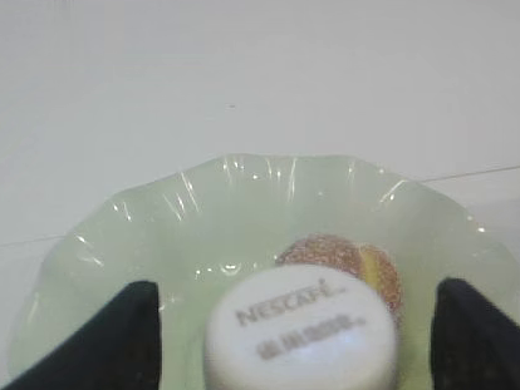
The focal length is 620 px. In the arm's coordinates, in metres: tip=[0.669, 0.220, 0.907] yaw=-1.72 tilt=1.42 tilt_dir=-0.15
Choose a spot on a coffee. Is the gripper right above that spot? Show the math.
Coffee: pixel (300, 371)
Going straight down, the gripper lands at: (297, 323)
Error right in the image ≈ 0.000 m
Error up in the image ≈ -0.025 m
Image right, in the arm's axes = (cos(yaw), sin(yaw)) = (cos(-1.72), sin(-1.72)) = (-0.149, -0.989)
Image up, in the arm's axes = (-sin(yaw), cos(yaw)) = (0.989, -0.149)
Move = error right × image right + error up × image up = 0.000 × (-0.149, -0.989) + (-0.025) × (0.989, -0.149) = (-0.025, 0.004) m
Goal = tip + move = (0.669, 0.220) + (-0.025, 0.004) = (0.644, 0.224) m
Distance to move = √((-0.025)² + 0.004²) = 0.025 m
Lined up (within 0.02 m)? 0.025 ≥ 0.02, so no
